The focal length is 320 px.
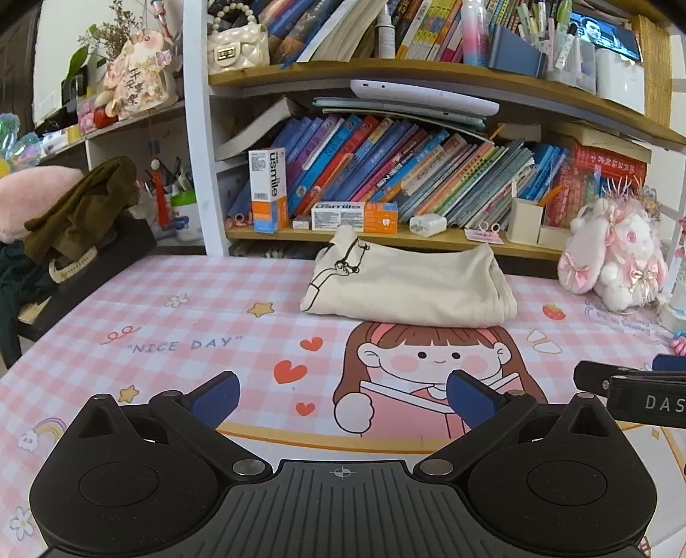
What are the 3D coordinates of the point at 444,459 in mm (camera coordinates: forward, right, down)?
(62, 22, 36)

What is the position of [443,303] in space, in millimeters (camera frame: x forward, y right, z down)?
(348, 110, 8)

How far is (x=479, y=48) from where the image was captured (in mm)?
349

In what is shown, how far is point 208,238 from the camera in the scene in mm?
549

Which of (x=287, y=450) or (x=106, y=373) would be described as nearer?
(x=287, y=450)

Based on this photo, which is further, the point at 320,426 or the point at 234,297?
the point at 234,297

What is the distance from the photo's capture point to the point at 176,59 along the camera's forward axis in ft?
1.353

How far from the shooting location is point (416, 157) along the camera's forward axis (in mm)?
498

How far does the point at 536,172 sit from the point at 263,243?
549 mm

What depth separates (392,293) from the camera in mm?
359

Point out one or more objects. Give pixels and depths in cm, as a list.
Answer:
- folded cream garment (407, 286): 36.2 cm

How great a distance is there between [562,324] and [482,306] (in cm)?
14.2

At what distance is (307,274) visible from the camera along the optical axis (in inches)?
19.10

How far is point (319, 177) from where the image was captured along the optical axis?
54.7 centimetres

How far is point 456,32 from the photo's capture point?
1.217 ft

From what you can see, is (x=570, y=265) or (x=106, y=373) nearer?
(x=106, y=373)

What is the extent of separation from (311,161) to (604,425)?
56.0 cm

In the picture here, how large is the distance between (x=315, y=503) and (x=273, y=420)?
0.222 meters
